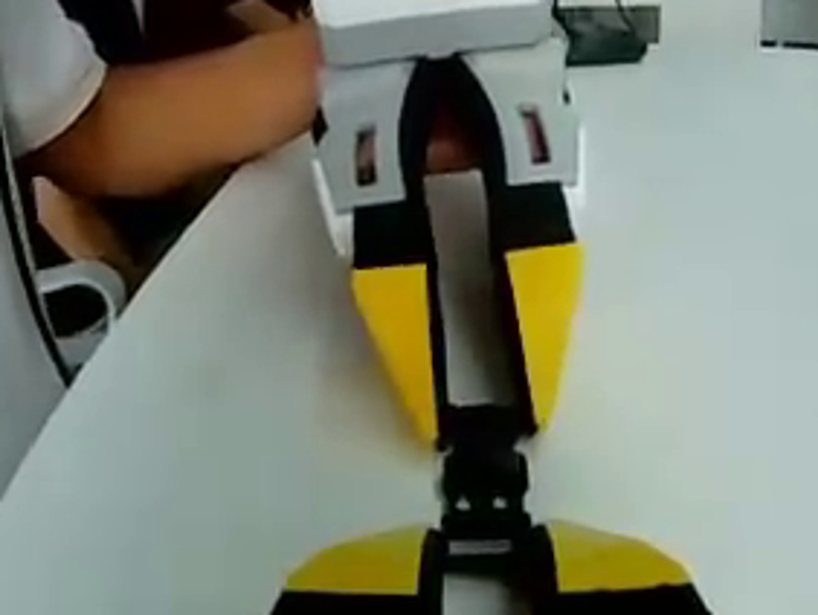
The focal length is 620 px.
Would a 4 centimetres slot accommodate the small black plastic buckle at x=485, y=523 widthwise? Yep
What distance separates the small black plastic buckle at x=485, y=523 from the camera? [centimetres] About 12.9 centimetres
